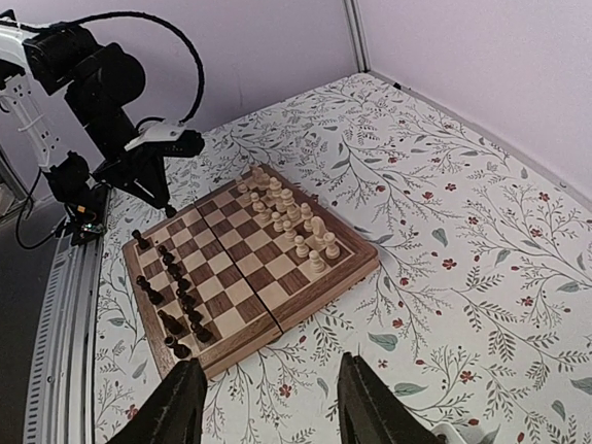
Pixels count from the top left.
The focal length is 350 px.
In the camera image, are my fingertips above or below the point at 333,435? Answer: above
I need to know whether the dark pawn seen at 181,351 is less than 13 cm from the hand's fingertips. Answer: no
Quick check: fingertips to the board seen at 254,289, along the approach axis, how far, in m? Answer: around 0.256 m
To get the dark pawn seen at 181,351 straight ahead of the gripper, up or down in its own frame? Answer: down
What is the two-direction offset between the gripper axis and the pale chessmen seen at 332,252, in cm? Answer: 8.0 cm to the right; 14.9 cm down
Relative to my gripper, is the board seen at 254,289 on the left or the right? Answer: left
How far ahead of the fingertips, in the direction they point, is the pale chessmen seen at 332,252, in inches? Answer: around 10.9 in
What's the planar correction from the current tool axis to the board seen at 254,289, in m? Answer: 0.011 m to the left; 0.186 m down
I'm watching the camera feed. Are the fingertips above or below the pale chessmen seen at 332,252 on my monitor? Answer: below
